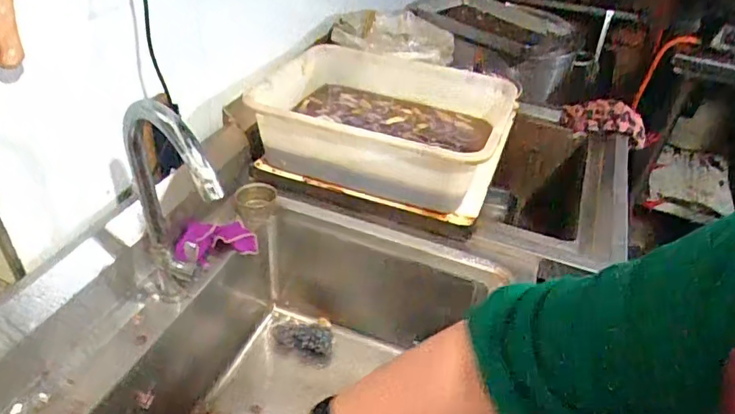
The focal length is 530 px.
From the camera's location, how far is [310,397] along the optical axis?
0.972 metres

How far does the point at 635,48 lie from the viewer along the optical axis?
6.672ft

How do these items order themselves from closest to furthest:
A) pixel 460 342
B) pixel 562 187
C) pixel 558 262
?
1. pixel 460 342
2. pixel 558 262
3. pixel 562 187

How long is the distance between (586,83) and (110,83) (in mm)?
1659

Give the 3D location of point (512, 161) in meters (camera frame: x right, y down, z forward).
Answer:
(0.347, -0.109, 1.273)

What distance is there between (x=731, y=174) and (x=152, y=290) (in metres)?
2.309

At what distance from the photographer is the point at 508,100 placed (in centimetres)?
103.9

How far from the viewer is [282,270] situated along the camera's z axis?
1042 millimetres

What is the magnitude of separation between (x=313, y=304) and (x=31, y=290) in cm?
55.4

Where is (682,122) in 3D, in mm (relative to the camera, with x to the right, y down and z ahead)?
(1166, -314, 1973)

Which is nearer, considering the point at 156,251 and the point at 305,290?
the point at 156,251

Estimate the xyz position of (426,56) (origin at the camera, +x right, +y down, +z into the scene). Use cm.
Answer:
(12.3, -31.2, 110.7)

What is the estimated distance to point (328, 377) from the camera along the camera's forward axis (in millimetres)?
1000

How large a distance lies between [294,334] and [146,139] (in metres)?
0.456

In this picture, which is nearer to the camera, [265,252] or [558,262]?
[558,262]

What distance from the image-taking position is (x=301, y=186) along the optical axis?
969 millimetres

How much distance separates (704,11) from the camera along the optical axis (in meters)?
1.953

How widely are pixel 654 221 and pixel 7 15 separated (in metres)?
2.147

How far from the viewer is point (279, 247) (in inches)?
39.44

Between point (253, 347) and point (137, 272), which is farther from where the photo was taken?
point (253, 347)

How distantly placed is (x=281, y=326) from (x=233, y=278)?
0.133m

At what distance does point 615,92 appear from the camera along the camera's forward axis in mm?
1990

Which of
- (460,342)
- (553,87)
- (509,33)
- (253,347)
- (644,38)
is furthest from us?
(644,38)
